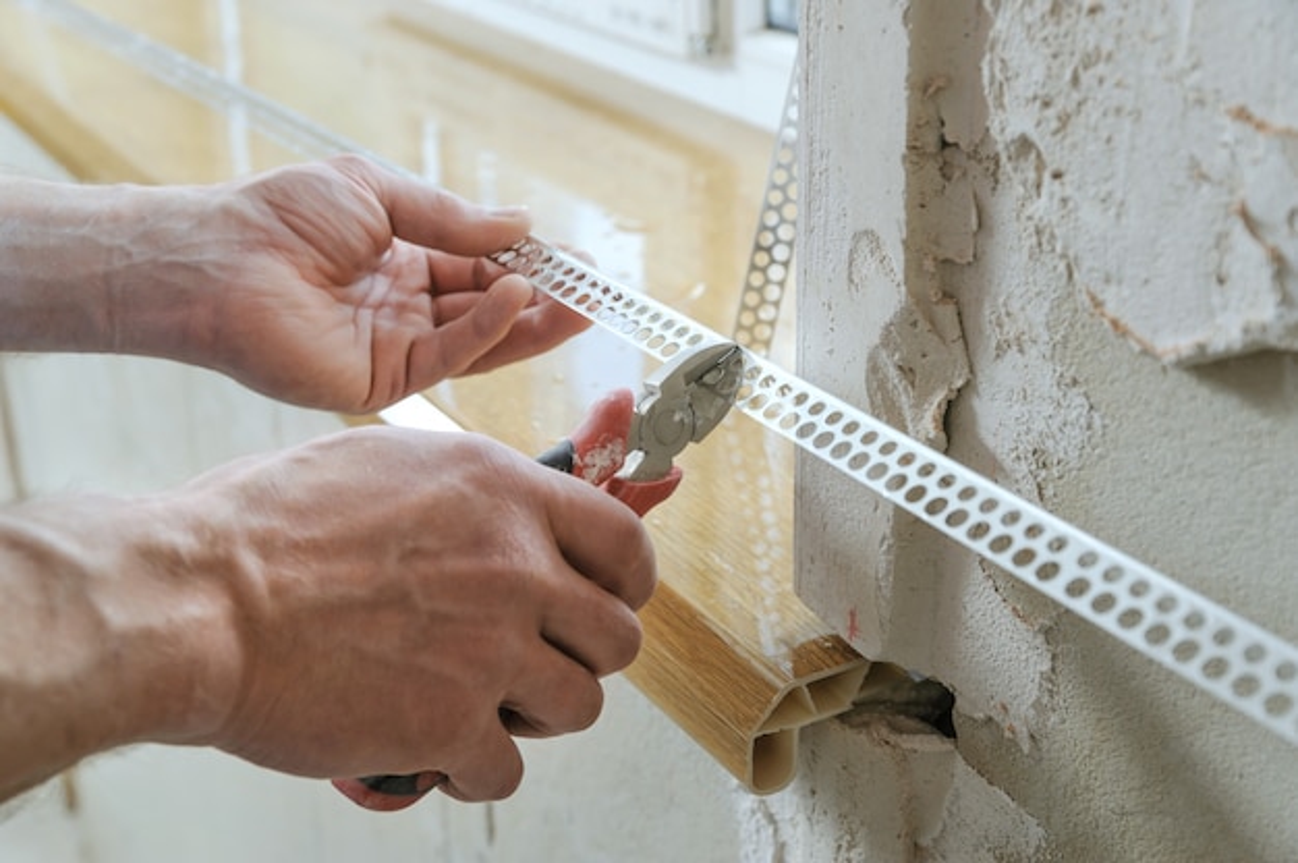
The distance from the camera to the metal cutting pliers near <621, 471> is 25.6 in.
